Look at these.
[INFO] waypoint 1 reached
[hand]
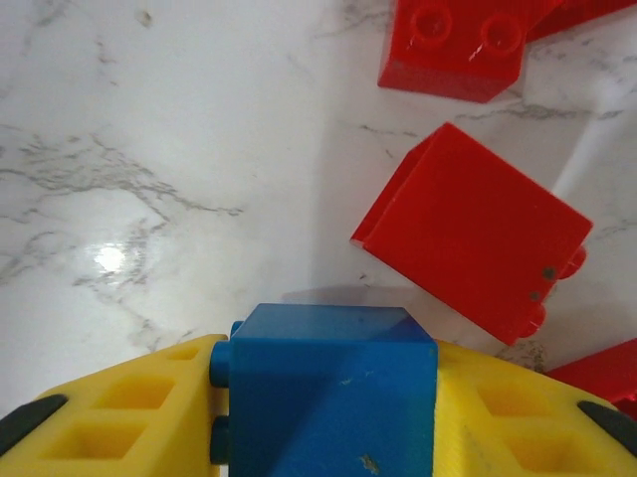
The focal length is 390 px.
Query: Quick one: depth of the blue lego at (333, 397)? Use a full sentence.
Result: The blue lego at (333, 397) lies at roughly 7.9 cm from the camera.
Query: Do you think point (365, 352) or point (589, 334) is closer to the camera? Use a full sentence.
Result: Of point (365, 352) and point (589, 334), the one in front from the camera's view is point (365, 352).
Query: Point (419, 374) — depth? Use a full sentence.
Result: The estimated depth of point (419, 374) from the camera is 7.9 cm.
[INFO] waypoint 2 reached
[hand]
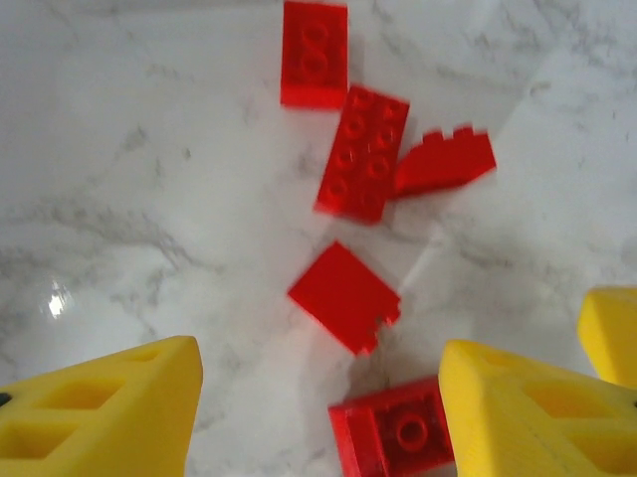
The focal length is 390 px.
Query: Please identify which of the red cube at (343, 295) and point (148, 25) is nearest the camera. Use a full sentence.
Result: Comparing the red cube at (343, 295) and point (148, 25), the smaller distance from the camera belongs to the red cube at (343, 295).
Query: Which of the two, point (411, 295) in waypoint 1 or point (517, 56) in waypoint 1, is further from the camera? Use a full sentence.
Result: Out of point (411, 295) in waypoint 1 and point (517, 56) in waypoint 1, the one further from the camera is point (411, 295) in waypoint 1.
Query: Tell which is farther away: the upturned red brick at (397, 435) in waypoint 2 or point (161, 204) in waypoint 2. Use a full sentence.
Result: Checking the upturned red brick at (397, 435) in waypoint 2 against point (161, 204) in waypoint 2, the farther from the camera turns out to be point (161, 204) in waypoint 2.
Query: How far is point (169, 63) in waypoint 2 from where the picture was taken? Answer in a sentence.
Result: The distance from the camera to point (169, 63) in waypoint 2 comes out to 20.0 cm.
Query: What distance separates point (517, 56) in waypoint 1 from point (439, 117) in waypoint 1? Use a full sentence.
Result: The distance of point (517, 56) in waypoint 1 from point (439, 117) in waypoint 1 is about 2.5 cm.
